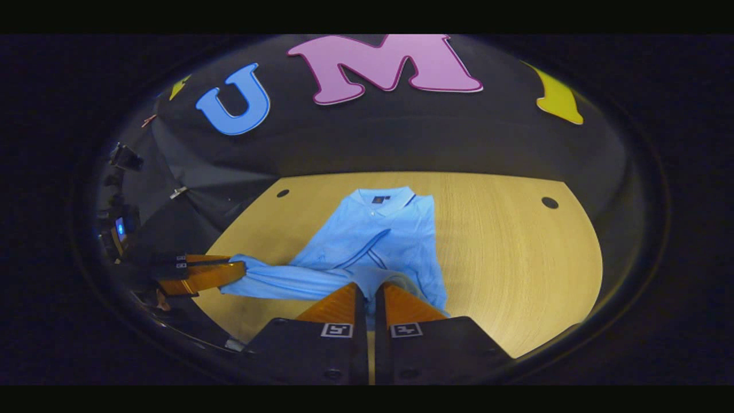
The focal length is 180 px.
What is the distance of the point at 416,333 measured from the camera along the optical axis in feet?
0.204

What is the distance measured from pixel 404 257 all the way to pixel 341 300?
225mm

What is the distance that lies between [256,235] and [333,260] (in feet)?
1.041

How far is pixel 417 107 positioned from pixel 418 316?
43.4 centimetres

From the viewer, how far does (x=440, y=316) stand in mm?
81

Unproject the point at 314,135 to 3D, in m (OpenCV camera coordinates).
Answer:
(-0.164, -0.300, 0.456)

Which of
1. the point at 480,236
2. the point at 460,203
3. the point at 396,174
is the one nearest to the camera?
the point at 480,236

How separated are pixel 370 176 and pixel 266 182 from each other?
0.526 m

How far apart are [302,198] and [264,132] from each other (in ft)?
1.064

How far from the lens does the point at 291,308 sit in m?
0.260

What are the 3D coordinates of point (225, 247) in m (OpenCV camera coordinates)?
(-0.538, 0.116, 0.466)

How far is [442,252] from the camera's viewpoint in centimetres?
31.5

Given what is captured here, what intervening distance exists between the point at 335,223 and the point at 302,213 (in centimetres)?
13.5

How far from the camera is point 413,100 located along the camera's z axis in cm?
28.4

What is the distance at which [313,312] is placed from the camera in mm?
90

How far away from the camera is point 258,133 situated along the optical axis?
0.448m

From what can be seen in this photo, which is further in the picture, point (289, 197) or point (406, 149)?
point (289, 197)

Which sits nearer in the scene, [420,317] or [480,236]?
[420,317]

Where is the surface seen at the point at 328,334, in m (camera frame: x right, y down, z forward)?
(-0.019, 0.061, 0.062)

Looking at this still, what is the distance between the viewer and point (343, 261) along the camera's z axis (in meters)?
0.336

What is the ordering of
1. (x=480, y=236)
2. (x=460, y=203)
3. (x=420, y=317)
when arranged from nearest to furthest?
(x=420, y=317) → (x=480, y=236) → (x=460, y=203)

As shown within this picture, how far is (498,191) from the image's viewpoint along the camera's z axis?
0.398m

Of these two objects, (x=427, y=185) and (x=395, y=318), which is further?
(x=427, y=185)
